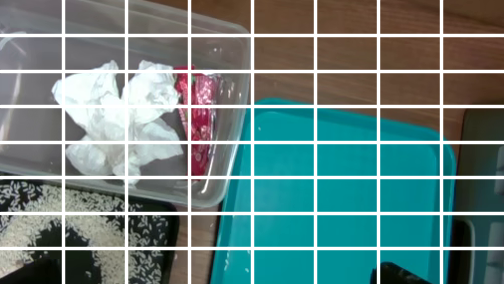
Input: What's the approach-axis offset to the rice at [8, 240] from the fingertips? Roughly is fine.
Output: Roughly 220 mm
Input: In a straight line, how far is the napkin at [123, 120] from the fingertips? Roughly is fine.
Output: Roughly 293 mm
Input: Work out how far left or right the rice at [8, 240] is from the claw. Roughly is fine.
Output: Left: 241 mm
